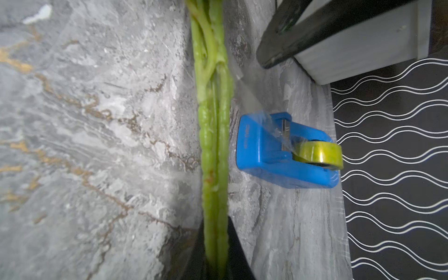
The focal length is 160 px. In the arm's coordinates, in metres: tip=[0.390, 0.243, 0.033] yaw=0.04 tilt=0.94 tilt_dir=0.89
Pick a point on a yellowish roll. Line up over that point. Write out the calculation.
Yellowish roll: pixel (318, 153)
Spot straight below the gripper: (197, 218)
Gap right in the image ≈ 0.094 m
Gap up in the image ≈ 0.046 m
Image right, in the arm's axes = (cos(yaw), sin(yaw)) = (cos(0.04), sin(0.04)) = (0.999, 0.040)
Image up, in the arm's axes = (-sin(yaw), cos(yaw)) = (-0.040, 0.999)
Move = gap right × image right + gap up × image up = 0.094 × (0.999, 0.040) + 0.046 × (-0.040, 0.999) = (0.092, 0.050) m
New position = tip + move = (0.390, 0.243) + (0.092, 0.050) = (0.482, 0.293) m
Distance to move = √(0.092² + 0.050²) = 0.105 m
Lined up before the move (within 0.02 m)? 0.105 ≥ 0.02, so no
